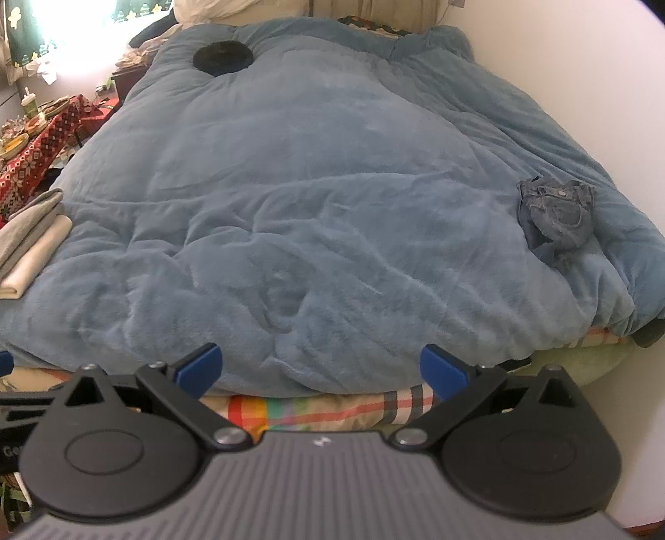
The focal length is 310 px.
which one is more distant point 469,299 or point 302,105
Point 302,105.
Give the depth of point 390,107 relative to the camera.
About 0.695 m.
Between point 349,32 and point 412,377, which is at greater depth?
Point 349,32.
